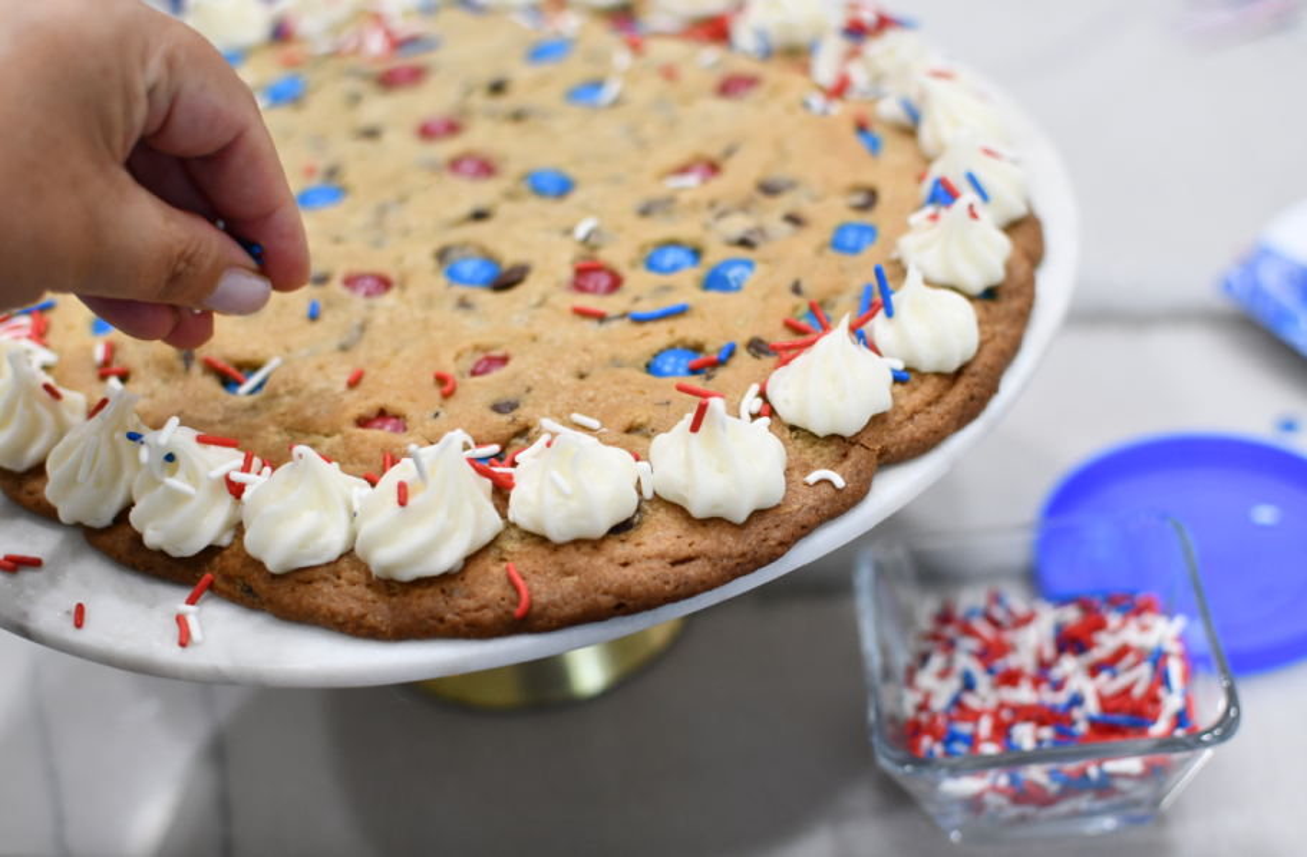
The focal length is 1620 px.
Prompt: What's the distance from my viewpoint to point <413, 272>?
Response: 425 mm.

Prompt: What's the distance from my viewpoint to the gold cake stand base?
Response: 438 mm.

Prompt: What's the distance from my viewpoint to the white frosting swirl located at <428, 514>?
Response: 342 mm.

Prompt: What's the distance from my viewpoint to point <753, 460>?
Response: 349 mm.

